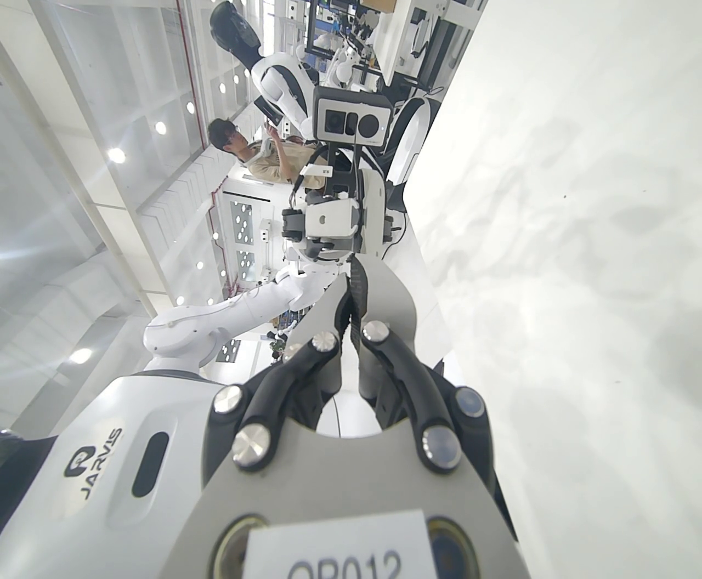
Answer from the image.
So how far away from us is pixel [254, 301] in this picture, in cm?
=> 57.3cm.
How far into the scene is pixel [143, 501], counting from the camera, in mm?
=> 299mm.
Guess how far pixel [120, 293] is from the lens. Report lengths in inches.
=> 166.8in.
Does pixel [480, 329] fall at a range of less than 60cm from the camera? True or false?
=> True.
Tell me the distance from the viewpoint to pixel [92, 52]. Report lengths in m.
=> 2.878m.
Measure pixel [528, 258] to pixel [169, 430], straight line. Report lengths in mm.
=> 507mm.
